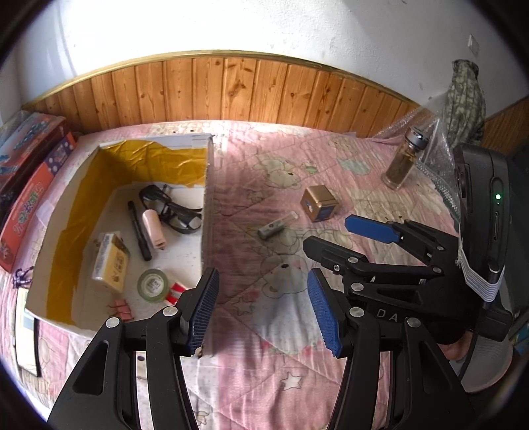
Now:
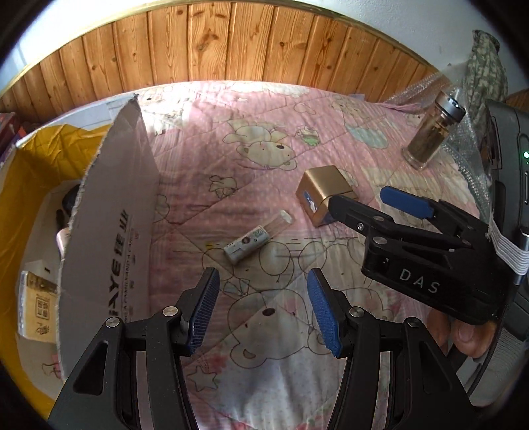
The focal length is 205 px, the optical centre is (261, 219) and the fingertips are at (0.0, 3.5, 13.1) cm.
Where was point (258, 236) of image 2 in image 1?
[278, 223]
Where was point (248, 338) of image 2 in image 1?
[273, 280]
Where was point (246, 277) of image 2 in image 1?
[271, 246]
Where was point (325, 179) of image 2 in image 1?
[318, 192]
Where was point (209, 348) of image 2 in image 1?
[248, 286]
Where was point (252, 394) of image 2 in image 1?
[274, 318]
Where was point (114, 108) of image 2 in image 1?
[198, 140]
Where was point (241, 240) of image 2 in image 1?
[268, 225]
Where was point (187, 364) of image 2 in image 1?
[233, 296]
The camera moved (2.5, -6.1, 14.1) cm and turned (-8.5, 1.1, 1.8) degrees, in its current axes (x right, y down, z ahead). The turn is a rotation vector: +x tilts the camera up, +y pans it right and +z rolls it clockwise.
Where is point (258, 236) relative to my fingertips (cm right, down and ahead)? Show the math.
Match in image 1: (278, 223)
Lens distortion: small
With the camera's turn undone = (278, 223) rotated by (8.5, -1.1, -1.8) degrees = (274, 192)
Disparity in y = 192 − 236 = -44 px
Pixels from centre = 192 − 219 = -27 px
Depth = (focal length × move down − pixels from centre × move ahead) ÷ disparity = (205 × (-6.1) − (-27) × 14.1) ÷ (-44) = (-1250.5 − (-380.7)) ÷ (-44) = -869.8 ÷ (-44) = 19.8 cm
Right of the camera = (x − centre x) × depth ÷ focal length = (258 − 261) × 19.8 ÷ 205 = -0.3 cm
Down from the camera = (y − centre y) × depth ÷ focal length = (236 − 219) × 19.8 ÷ 205 = 1.6 cm
Offset = (right, down, depth) − fingertips = (-0.3, 1.6, 19.8) − (0.0, 3.5, 13.1) = (-0.3, -1.9, 6.7) cm
Between the fingers? no
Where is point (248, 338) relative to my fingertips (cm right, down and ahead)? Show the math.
Match in image 1: (273, 280)
Lens distortion: too large to triangulate
Depth by eye ≈ 16.0 cm
Right of the camera ≈ -1.1 cm
Down from the camera ≈ 10.6 cm
Offset = (right, down, depth) − fingertips = (-1.1, 10.6, 16.0) − (0.0, 3.5, 13.1) = (-1.1, 7.1, 2.9) cm
Between the fingers? no
